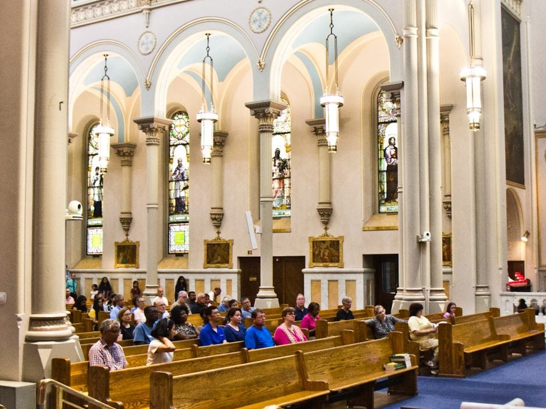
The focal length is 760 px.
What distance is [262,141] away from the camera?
715 inches

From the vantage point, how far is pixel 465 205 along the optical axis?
16884 millimetres

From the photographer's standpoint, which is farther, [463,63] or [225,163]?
[225,163]

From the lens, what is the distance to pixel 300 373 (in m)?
7.78

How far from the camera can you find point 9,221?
728 centimetres

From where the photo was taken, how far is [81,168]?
27465mm

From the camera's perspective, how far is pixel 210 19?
63.2ft

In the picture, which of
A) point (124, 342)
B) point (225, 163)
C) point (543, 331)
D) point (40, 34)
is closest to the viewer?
point (40, 34)

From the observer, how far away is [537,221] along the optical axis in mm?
20508

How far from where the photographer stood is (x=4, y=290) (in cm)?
728

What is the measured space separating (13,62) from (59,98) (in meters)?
0.52

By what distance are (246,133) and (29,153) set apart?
16219mm

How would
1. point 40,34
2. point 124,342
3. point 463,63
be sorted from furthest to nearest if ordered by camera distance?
1. point 463,63
2. point 124,342
3. point 40,34

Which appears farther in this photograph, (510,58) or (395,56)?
(510,58)

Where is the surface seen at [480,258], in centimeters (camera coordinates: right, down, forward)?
(472, 124, 1691)

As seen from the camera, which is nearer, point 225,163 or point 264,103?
point 264,103

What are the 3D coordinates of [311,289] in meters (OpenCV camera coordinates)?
(1.08, 2.37, 21.01)

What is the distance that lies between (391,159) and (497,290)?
538cm

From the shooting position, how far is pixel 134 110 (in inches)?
1025

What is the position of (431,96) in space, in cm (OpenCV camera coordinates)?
(320, -219, 1509)

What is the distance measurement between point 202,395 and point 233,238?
16585 mm

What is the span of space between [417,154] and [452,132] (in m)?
3.22

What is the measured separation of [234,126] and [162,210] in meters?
3.84
